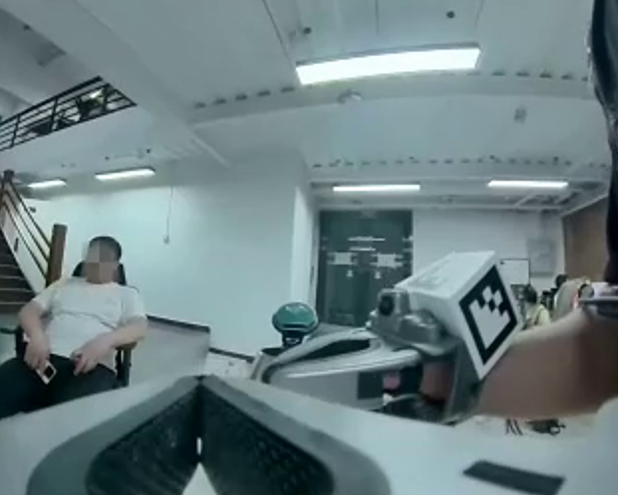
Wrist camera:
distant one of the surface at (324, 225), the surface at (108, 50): surface at (324, 225)
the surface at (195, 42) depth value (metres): 1.97
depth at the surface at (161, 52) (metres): 2.01
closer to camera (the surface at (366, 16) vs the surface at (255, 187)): surface at (366, 16)
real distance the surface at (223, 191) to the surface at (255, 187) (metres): 0.48
